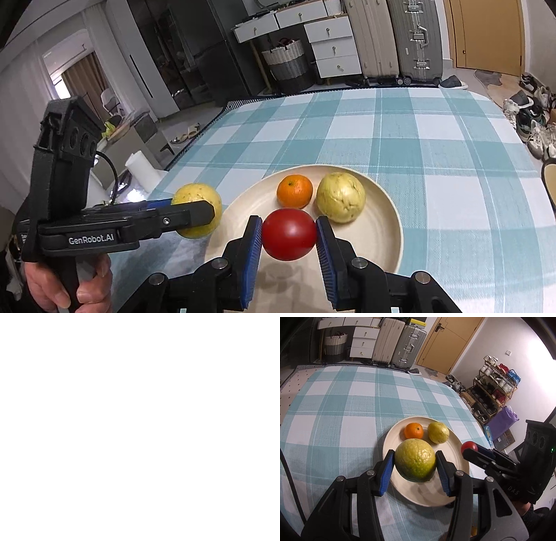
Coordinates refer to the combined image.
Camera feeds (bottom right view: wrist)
how far between the pale yellow fruit located at [439, 433] and the large yellow-green citrus located at [416, 460]
Round it. -> 13 cm
Seen from the camera, which is farther off, the checked teal-and-white tablecloth located at [340, 406] or the large yellow-green citrus located at [416, 460]? -> the checked teal-and-white tablecloth
Set the gripper width for the pale yellow fruit located at [439, 433]: how wide is it? Round it. -> 5 cm
